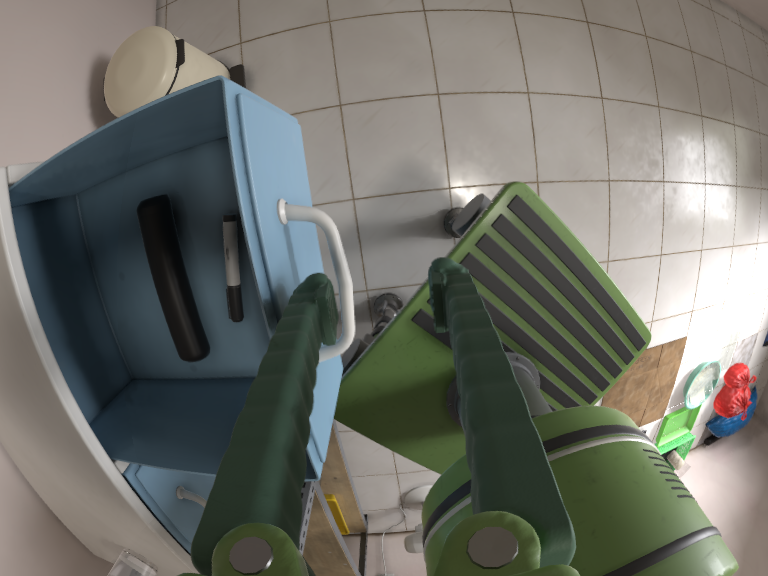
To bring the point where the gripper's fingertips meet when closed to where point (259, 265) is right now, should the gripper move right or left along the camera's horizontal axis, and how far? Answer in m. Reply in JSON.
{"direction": "left", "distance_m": 0.080}

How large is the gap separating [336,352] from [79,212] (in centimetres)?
46.6

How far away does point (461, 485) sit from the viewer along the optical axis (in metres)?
0.320

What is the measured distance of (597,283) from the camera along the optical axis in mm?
561

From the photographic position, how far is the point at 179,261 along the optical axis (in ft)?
1.208

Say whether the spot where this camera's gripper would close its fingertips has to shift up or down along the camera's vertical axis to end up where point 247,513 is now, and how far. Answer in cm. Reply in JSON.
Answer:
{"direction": "down", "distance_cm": 4.6}

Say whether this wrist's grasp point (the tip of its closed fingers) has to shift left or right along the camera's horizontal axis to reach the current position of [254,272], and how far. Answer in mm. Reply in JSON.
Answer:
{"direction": "left", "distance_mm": 81}

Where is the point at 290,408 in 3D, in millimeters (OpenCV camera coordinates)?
(-32, 41, 107)

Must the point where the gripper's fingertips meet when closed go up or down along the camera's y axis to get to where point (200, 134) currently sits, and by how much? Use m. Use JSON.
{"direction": "up", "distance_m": 0.167}

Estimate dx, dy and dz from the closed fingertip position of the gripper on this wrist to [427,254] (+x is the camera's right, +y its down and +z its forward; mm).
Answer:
(140, -112, 844)

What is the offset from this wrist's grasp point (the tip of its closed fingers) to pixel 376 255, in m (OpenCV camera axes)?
(-0.023, -0.109, 0.845)

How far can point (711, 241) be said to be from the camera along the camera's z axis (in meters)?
1.038

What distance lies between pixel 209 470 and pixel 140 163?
0.373m

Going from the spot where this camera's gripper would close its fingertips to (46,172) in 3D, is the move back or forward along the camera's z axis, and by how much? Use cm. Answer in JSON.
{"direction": "back", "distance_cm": 3.9}

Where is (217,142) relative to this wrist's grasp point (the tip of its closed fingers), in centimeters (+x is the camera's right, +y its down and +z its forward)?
(-19.7, -17.8, 11.2)

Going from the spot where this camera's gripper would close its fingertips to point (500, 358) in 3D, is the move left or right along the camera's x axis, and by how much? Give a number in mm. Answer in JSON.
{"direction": "right", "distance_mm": 42}

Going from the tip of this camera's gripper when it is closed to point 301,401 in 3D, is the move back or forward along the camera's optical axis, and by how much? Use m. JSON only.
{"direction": "back", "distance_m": 0.114}

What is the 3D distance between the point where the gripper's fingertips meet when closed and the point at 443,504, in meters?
0.261

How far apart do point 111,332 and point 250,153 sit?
1.488 feet

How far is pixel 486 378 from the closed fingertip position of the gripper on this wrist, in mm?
136
